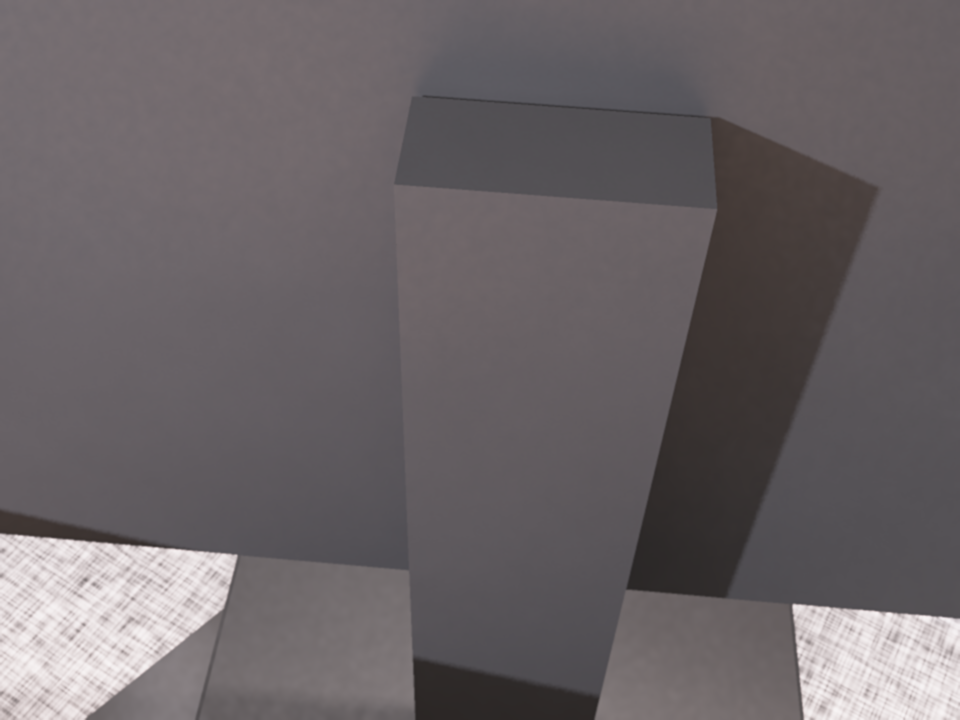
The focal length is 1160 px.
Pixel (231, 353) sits 27.7 centimetres from the camera.
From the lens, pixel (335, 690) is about 42.3 centimetres away.
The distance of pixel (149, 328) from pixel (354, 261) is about 5.7 centimetres.
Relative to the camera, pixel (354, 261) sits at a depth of 25.0 centimetres.
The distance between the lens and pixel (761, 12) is 19.7 centimetres.
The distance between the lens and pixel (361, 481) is 31.3 centimetres.
